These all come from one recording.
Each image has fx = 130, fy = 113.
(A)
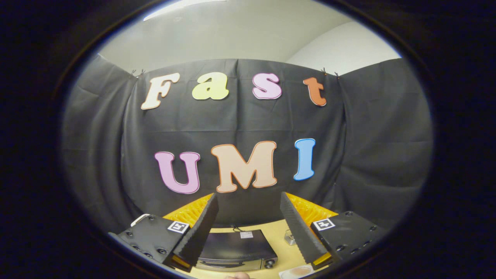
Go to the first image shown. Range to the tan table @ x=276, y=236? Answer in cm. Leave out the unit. 54.4
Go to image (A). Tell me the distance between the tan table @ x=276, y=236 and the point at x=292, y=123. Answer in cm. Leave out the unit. 80.4
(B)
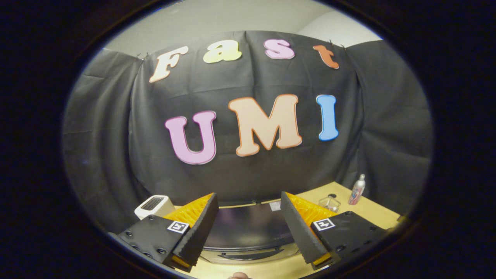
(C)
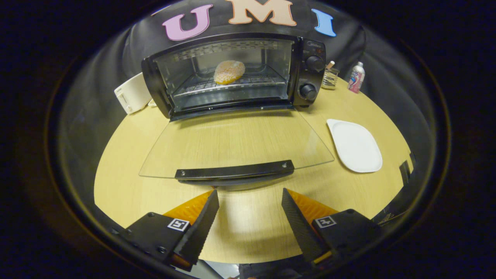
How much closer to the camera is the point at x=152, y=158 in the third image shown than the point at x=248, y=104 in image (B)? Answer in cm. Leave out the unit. 40.3
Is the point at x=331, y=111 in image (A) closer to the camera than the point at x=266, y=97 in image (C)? no
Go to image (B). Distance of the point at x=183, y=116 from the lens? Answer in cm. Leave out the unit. 60.0
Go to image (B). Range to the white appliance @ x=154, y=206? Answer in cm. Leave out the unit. 37.1
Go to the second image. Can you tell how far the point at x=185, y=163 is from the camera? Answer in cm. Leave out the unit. 63.2
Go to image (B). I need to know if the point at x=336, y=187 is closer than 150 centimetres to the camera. yes
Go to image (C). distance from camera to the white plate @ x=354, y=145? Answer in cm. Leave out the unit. 19.3
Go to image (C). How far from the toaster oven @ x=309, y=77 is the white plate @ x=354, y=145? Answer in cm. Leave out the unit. 17.6
